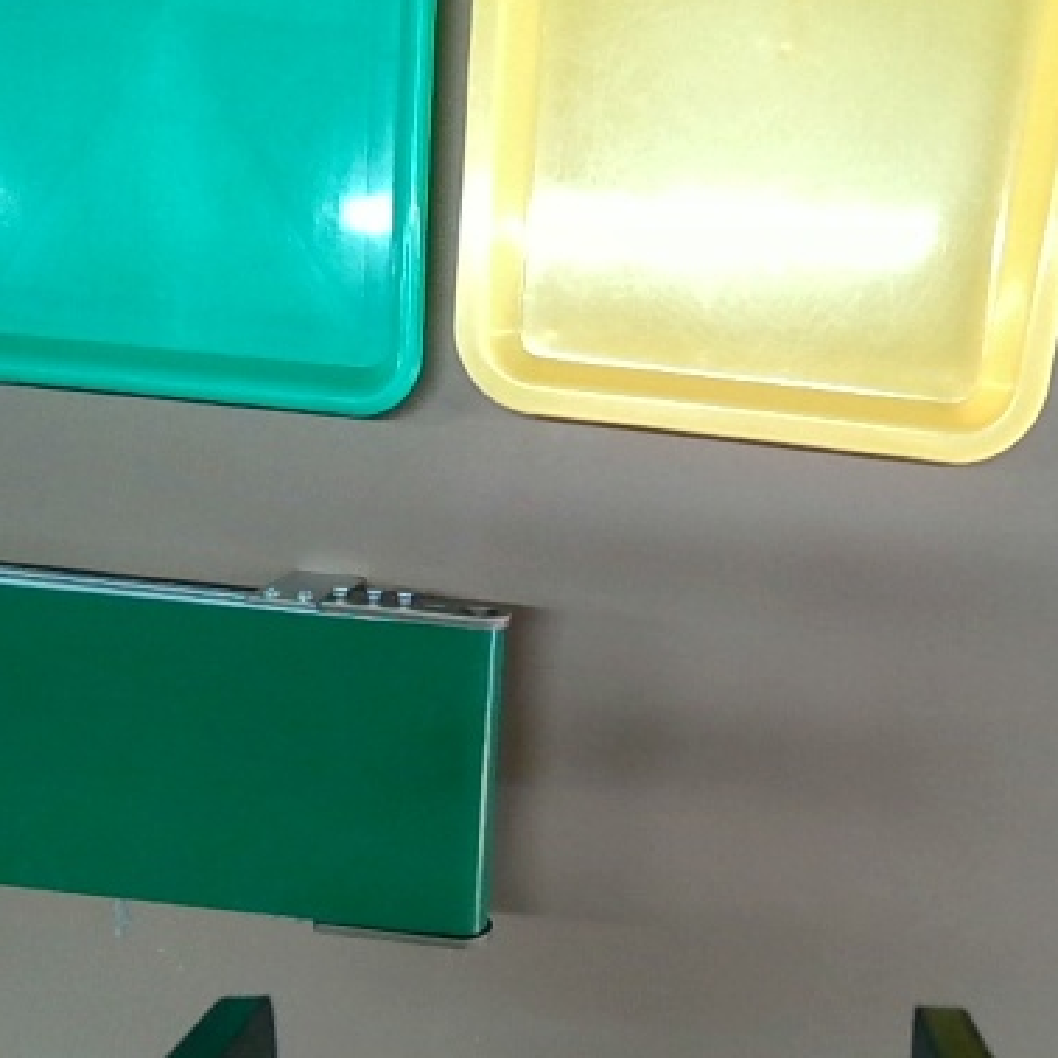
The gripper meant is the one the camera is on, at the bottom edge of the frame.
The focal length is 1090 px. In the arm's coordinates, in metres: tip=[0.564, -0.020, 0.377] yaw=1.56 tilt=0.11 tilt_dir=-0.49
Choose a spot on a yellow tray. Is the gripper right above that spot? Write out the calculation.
Yellow tray: at (771, 191)
Where the gripper would land: (684, 595)
Error right in the image ~ 0.042 m
Error up in the image ~ 0.186 m
Image right, in the arm's axes = (cos(yaw), sin(yaw)) = (cos(1.56), sin(1.56)) = (0.011, 1.000)
Image up, in the arm's axes = (-sin(yaw), cos(yaw)) = (-1.000, 0.011)
Move = error right * image right + error up * image up = 0.042 * (0.011, 1.000) + 0.186 * (-1.000, 0.011) = (-0.186, 0.044) m
Goal = tip + move = (0.564, -0.020) + (-0.186, 0.044) = (0.378, 0.024) m
Distance to move = sqrt((-0.186)**2 + 0.044**2) = 0.191 m
Lined up (within 0.02 m)? 0.191 >= 0.02, so no
